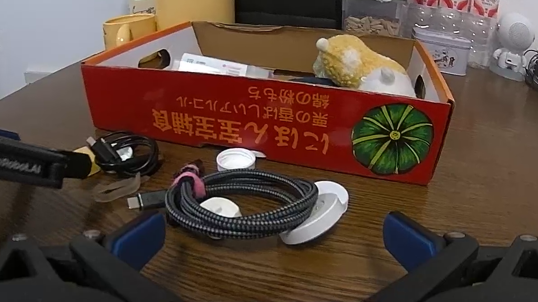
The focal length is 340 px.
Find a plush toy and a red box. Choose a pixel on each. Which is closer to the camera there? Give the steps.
Plush toy: at (345, 60), depth ≈ 32.3 cm
Red box: at (336, 129), depth ≈ 23.7 cm
Compare the depths: 23.7 < 32.3
Answer: red box
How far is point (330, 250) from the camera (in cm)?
18.6
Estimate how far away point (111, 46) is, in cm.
50.0
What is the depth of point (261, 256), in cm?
18.3
